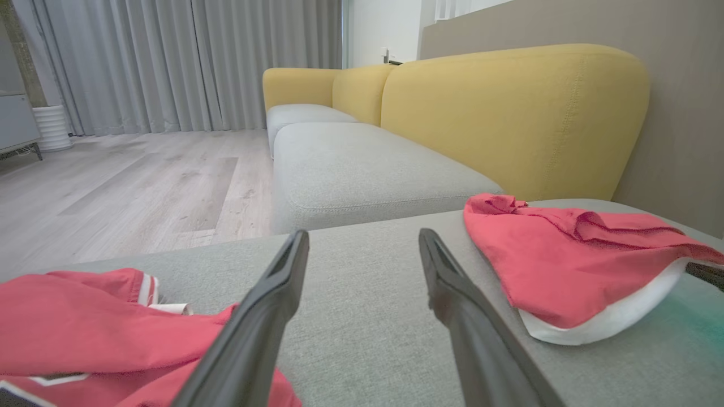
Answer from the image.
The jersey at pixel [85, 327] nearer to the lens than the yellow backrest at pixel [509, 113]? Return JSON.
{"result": true}
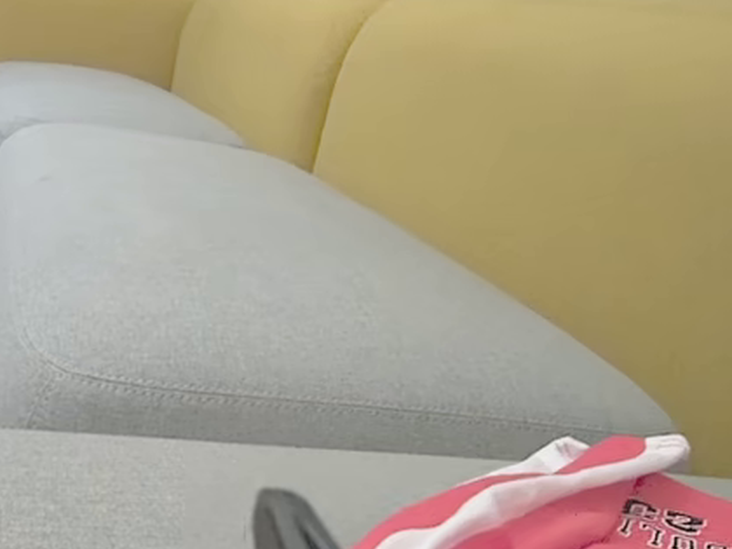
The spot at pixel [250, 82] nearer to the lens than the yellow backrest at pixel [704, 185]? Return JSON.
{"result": false}
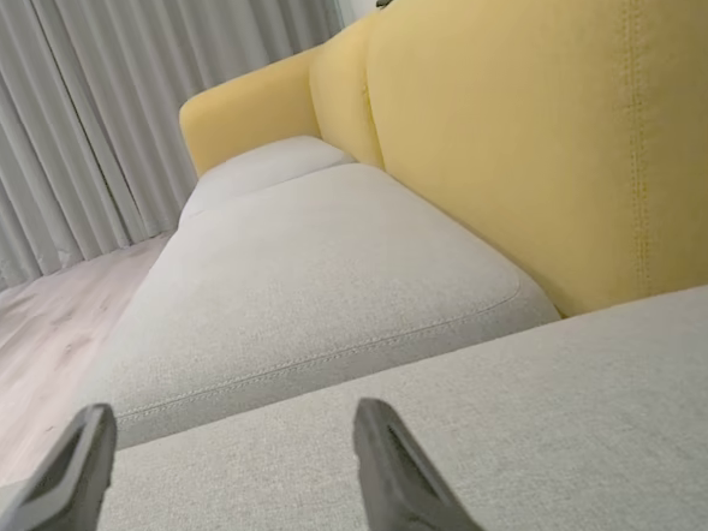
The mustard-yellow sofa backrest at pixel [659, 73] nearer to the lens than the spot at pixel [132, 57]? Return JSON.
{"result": true}
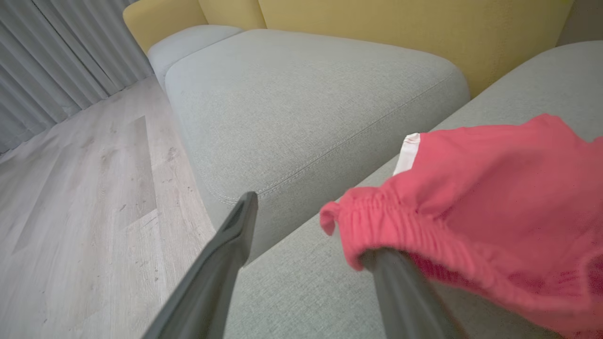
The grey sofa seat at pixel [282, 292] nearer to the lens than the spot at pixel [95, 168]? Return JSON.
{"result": true}
